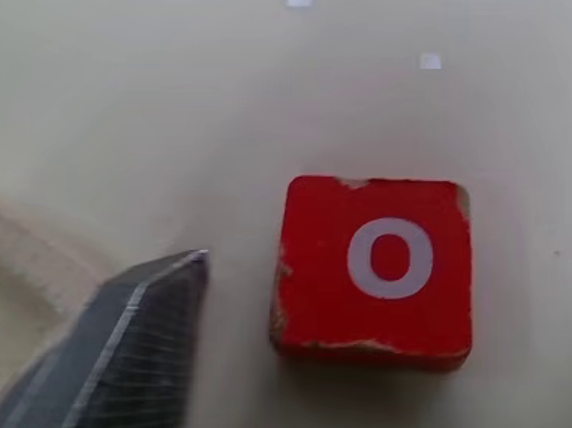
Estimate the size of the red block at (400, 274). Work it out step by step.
Physical size ≈ 2.9 cm
Opposite edges: (277, 269), (470, 277)
Apparent size = √((470 - 277)² + (277 - 269)²) = 193 px
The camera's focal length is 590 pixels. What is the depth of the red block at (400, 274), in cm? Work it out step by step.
Distance from the camera = focal length · physical size / apparent size = 590 · 2.9 / 193 = 8.9 cm
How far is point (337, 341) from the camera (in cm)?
8.7
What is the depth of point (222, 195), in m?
0.112
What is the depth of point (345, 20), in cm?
13.1
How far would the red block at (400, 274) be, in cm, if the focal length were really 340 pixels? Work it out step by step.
Distance from the camera = focal length · physical size / apparent size = 340 · 2.9 / 193 = 5.1 cm
